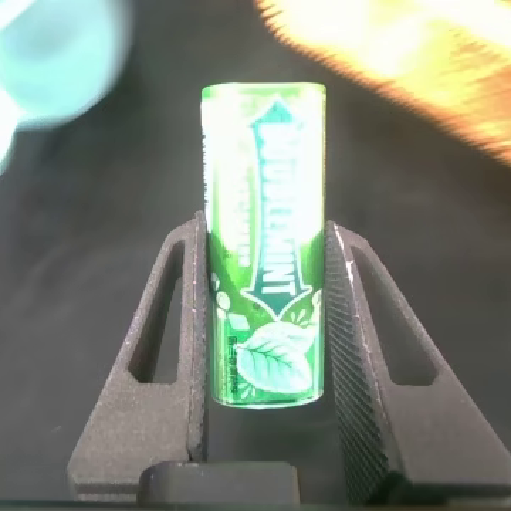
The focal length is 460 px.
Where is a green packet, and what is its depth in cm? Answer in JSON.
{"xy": [263, 118], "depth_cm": 10.3}
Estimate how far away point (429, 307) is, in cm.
21.1
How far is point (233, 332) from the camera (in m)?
0.110
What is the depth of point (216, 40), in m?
0.204
